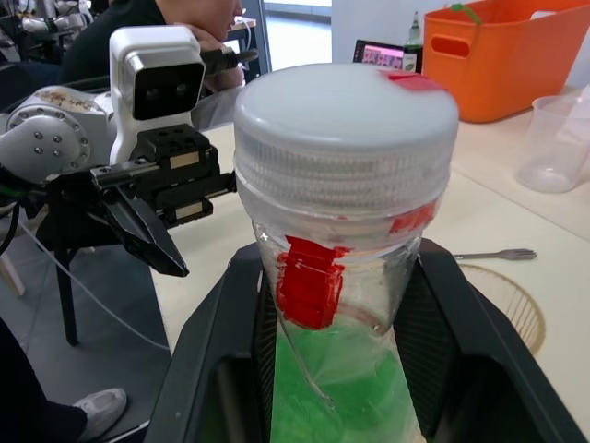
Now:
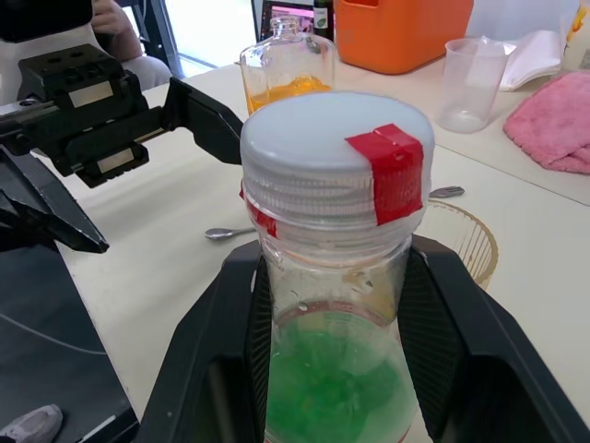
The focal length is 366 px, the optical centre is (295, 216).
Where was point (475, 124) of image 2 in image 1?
[560, 184]
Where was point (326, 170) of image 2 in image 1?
moved
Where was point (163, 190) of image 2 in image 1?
[240, 215]
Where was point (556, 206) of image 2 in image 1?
out of view
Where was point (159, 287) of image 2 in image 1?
hidden
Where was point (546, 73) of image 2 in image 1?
out of view
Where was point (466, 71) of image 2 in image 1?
[554, 129]
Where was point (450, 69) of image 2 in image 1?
[536, 125]
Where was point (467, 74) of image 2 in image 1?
[555, 132]
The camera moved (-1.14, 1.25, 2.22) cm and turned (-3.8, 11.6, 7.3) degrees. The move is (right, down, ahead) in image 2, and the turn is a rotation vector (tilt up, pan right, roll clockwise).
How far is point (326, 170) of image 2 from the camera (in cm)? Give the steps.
In image 1: it moved, so can't triangulate
Depth by eye ≈ 5.9 cm
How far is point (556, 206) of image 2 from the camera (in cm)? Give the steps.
In image 1: out of view, so can't triangulate
Depth by eye ≈ 33.2 cm
